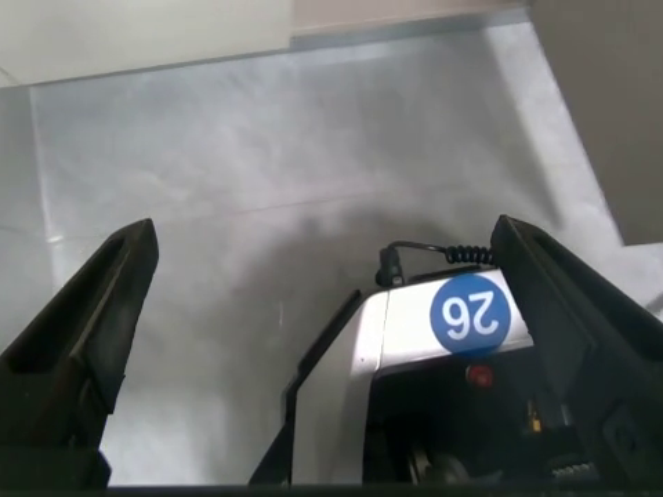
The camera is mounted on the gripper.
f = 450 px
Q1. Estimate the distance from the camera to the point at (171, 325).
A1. 739 mm.

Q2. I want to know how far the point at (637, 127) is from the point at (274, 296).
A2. 576 mm.

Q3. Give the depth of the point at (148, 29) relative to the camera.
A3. 555 mm.

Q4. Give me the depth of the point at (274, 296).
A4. 764 mm.

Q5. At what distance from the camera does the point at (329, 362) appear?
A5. 531 mm.

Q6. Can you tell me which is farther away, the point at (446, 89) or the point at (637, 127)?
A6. The point at (446, 89).

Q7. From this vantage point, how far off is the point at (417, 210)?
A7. 821 mm.

